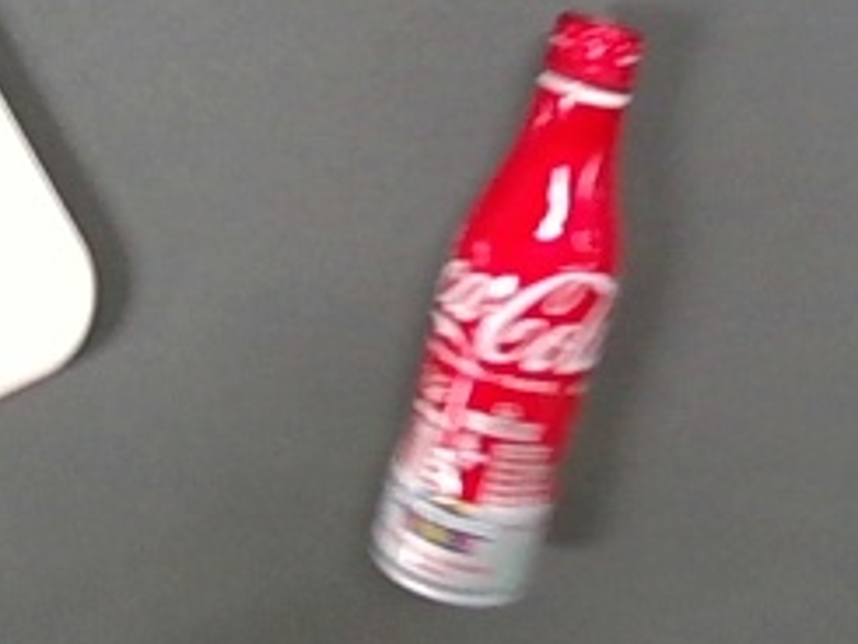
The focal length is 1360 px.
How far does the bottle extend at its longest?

0.190 m

